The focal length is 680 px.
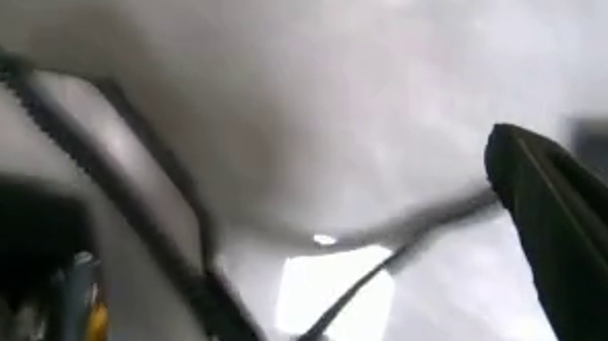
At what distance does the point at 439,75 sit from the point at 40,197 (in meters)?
0.437

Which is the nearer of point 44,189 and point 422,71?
point 44,189

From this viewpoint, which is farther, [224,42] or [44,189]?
[224,42]

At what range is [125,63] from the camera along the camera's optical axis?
0.727 metres

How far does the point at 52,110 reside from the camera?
487 millimetres

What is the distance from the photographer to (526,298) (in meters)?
0.781

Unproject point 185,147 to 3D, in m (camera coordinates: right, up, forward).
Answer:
(-0.131, 0.026, 0.742)

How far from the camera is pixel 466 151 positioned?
0.760 meters

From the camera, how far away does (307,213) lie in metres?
0.761

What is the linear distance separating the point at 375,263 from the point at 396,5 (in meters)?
0.278

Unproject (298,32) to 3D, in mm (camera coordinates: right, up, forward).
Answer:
(-7, 148, 734)

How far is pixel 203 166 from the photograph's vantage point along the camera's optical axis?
2.452 ft

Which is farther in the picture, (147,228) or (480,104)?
(480,104)

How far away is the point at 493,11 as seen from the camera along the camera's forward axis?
0.743 metres

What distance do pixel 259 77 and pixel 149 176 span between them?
0.254 m

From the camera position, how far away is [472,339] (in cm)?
78.1

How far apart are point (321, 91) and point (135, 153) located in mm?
282

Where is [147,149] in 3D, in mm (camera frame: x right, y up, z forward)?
(-122, 17, 522)

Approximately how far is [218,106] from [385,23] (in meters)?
0.196

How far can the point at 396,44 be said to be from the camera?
2.426 feet

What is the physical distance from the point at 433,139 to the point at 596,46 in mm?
183
